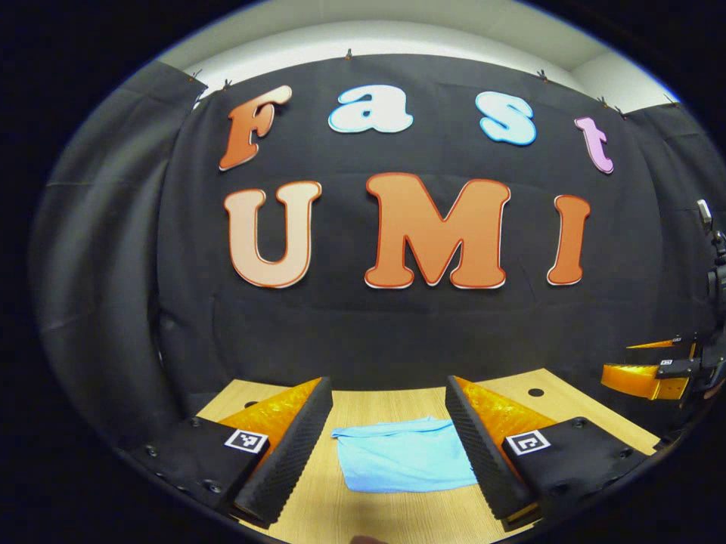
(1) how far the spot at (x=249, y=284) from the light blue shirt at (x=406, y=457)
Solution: 65.9 cm
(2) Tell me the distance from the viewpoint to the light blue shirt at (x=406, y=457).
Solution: 35.7 cm
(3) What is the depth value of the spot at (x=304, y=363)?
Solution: 67.1 cm
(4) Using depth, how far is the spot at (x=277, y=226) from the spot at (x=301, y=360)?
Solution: 44.7 cm
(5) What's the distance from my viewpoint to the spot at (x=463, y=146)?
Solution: 55.5 cm
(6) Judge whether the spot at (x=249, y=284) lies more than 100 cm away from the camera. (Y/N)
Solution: N
